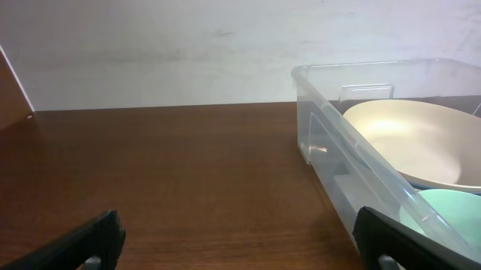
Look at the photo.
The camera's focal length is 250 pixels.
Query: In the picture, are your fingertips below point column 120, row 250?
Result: no
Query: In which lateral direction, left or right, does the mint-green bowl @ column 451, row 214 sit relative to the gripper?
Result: right
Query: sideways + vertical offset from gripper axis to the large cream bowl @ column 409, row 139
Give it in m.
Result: 0.269 metres to the right; 0.103 metres down
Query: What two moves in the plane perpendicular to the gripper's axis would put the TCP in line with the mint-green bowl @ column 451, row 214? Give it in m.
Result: 0.209 metres to the right; 0.104 metres down
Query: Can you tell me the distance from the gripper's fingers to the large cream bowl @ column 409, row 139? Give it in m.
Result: 0.398 metres
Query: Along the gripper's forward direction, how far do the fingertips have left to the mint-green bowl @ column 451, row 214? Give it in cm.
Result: 11.1 centimetres
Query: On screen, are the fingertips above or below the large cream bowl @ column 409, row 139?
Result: below
